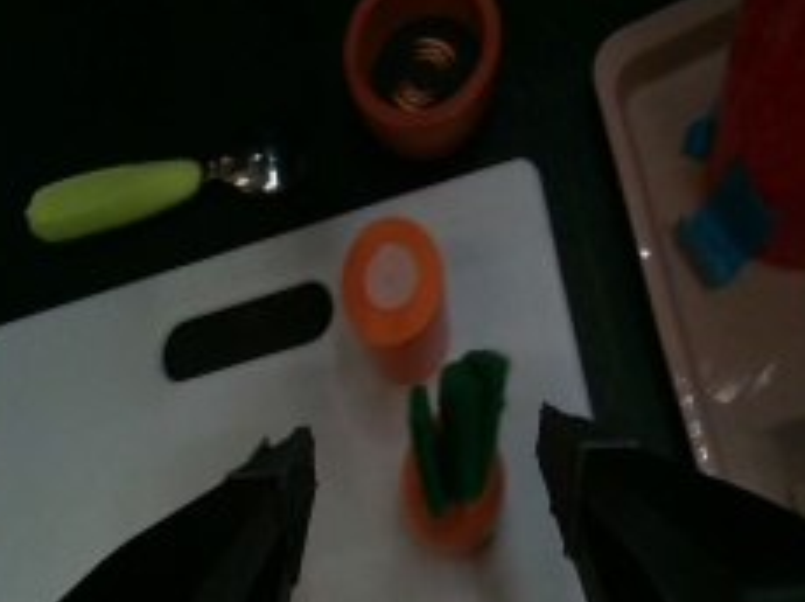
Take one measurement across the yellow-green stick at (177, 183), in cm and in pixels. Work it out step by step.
Real span ≈ 12.6 cm
Edge pixels: (26, 218), (278, 160)
Apparent span = sqrt((278 - 26)^2 + (218 - 160)^2) = 259 px
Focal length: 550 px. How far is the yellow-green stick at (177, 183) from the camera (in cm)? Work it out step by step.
Distance = focal length * real span / apparent span = 550 * 12.6 / 259 = 26.8 cm
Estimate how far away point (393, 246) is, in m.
0.195
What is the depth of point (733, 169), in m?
0.197
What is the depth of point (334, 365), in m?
0.236
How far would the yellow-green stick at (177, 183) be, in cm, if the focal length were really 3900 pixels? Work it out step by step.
Distance = focal length * real span / apparent span = 3900 * 12.6 / 259 = 189.7 cm
